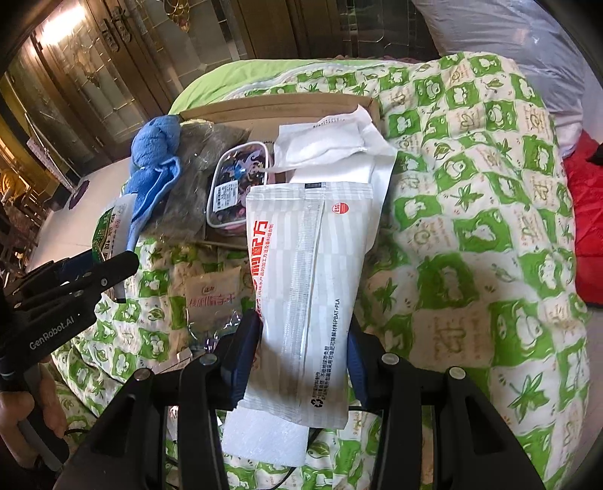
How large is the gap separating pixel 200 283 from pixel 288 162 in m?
0.146

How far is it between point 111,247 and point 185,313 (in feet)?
0.359

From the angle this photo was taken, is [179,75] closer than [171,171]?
No

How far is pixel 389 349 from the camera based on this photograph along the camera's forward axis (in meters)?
0.136

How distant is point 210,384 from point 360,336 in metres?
0.061

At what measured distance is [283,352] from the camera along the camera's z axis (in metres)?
0.097

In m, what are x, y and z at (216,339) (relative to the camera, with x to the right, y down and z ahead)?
(-0.075, 0.076, 0.193)

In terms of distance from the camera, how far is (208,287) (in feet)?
0.686

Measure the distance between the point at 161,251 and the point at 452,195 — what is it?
0.309 metres

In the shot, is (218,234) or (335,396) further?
(218,234)

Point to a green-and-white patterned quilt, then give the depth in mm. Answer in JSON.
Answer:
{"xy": [470, 234], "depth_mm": 131}

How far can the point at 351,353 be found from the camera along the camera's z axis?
8.7cm

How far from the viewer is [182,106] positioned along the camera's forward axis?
1.213 feet

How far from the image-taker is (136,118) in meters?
1.023

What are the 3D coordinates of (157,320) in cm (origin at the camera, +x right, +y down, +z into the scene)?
(-15.5, 7.2, 21.4)

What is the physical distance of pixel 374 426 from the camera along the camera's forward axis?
4.78 inches

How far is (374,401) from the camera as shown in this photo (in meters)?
0.061

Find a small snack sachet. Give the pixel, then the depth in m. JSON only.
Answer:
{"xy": [214, 294], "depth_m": 0.201}

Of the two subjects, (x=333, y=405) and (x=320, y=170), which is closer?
(x=333, y=405)
